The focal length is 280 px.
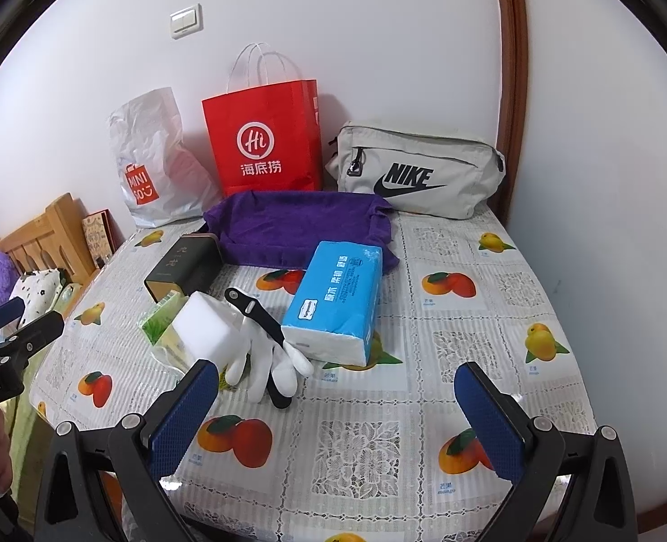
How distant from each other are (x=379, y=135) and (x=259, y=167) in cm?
26.7

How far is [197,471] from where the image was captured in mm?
199

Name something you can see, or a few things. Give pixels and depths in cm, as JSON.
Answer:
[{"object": "white glove", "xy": [266, 357], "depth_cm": 28.7}, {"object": "purple towel", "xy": [295, 227], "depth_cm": 52.8}]

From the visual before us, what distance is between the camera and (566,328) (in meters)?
0.425

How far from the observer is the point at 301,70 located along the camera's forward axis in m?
0.532

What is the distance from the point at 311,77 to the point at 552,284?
734mm

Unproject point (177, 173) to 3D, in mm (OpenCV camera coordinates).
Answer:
(-344, -217, 515)

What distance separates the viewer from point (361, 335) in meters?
0.265

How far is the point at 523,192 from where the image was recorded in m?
0.579

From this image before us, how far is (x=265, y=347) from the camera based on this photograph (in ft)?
0.957

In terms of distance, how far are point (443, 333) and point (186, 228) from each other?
56.9 cm

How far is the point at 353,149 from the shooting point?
21.63 inches

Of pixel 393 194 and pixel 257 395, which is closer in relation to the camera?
pixel 257 395

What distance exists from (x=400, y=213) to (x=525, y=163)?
0.383 meters

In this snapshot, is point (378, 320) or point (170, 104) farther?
point (170, 104)

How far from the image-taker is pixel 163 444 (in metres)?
0.059

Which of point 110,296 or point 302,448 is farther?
point 110,296

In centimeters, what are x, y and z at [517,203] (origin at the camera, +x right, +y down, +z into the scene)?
(49.3, -18.8, 61.1)
